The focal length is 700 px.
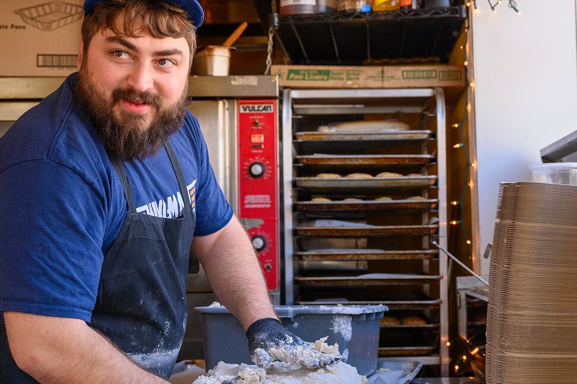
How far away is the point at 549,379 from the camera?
1.14 metres

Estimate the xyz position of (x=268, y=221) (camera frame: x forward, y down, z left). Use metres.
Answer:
(3.12, 0.13, 0.09)

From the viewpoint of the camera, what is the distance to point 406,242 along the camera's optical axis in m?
3.70

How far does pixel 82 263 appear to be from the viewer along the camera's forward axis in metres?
1.36

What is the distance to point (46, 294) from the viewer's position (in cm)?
129

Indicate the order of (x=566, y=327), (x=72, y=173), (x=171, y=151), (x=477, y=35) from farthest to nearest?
(x=477, y=35), (x=171, y=151), (x=72, y=173), (x=566, y=327)

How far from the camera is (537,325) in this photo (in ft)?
3.74

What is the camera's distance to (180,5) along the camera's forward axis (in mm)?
1674

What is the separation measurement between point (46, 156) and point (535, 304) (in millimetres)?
955

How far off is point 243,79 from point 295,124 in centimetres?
33

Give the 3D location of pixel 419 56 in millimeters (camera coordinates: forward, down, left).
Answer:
(3709, -713, -692)

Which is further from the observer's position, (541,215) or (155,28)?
(155,28)

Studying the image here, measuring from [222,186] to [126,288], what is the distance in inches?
63.4

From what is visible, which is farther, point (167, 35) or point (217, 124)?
point (217, 124)

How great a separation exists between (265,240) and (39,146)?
1.74m

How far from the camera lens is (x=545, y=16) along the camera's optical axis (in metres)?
3.00

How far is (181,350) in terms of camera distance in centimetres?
305

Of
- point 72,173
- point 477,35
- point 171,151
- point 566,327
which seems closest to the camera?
point 566,327

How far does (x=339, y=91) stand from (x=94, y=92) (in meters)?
1.80

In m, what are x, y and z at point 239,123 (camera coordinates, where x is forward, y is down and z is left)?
(3.20, -0.31, 0.22)

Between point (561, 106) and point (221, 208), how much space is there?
5.50ft

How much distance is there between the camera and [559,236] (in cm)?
114

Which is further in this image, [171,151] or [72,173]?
[171,151]
